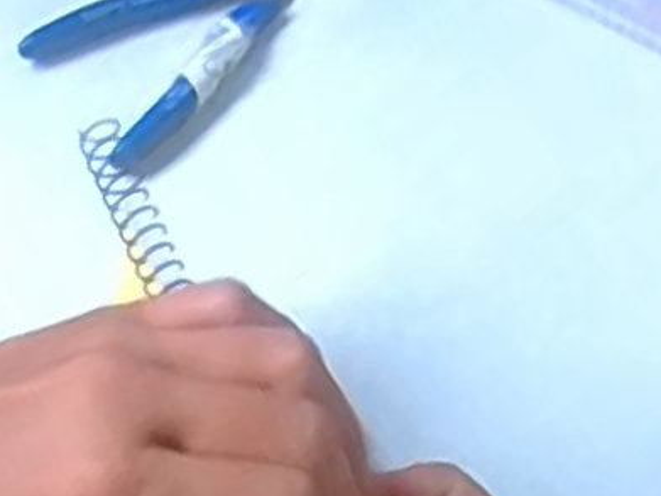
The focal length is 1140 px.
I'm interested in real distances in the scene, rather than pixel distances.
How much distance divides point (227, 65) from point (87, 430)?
23.2 cm

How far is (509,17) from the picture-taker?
471mm

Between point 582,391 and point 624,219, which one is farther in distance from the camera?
point 624,219

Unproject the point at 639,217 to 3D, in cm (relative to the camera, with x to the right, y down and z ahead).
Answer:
(10.8, -1.0, 42.2)

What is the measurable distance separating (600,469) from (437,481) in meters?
0.109

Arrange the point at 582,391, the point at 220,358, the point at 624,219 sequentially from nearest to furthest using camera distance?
the point at 220,358 → the point at 582,391 → the point at 624,219

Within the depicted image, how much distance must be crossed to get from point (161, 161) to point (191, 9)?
0.069 metres

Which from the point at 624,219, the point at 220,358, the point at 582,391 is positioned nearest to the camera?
the point at 220,358

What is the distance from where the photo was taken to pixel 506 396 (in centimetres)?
38.0

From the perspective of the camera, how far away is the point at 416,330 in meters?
0.390

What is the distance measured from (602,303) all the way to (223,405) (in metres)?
0.198

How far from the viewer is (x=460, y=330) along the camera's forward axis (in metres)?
0.392

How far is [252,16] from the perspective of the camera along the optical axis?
0.451 metres

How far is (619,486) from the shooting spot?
0.366 meters

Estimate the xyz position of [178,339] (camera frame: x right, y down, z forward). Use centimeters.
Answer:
(-3.4, 2.1, 25.4)

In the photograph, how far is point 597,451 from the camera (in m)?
0.372

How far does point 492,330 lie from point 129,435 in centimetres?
19.1

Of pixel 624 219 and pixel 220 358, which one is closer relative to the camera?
pixel 220 358

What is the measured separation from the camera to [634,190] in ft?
1.407

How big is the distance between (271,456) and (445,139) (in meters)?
0.224

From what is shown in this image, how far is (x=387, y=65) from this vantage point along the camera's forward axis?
1.489ft

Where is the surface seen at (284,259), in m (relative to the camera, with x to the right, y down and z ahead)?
(-0.016, 0.004, 0.398)
